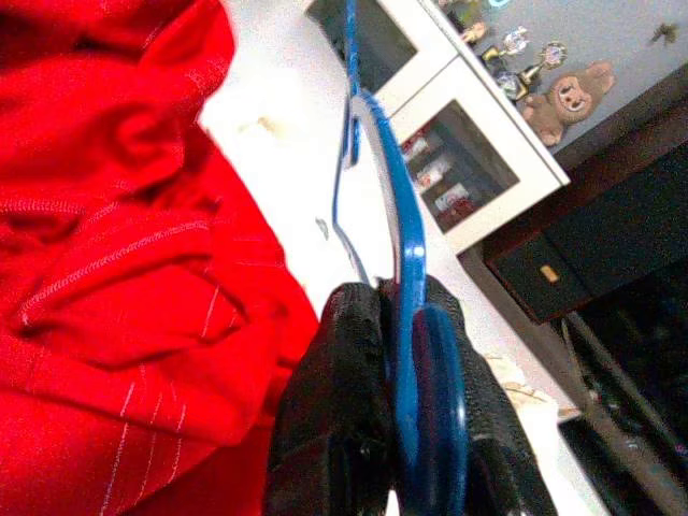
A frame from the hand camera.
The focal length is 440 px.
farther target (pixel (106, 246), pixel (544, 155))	Pixel (544, 155).
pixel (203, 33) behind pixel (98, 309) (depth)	7.4 cm.
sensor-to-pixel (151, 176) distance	18.2 cm.
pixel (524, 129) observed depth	94.0 cm.
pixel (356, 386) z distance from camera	6.5 cm.
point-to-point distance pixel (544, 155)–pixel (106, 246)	98.3 cm.
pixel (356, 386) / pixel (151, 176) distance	15.3 cm.
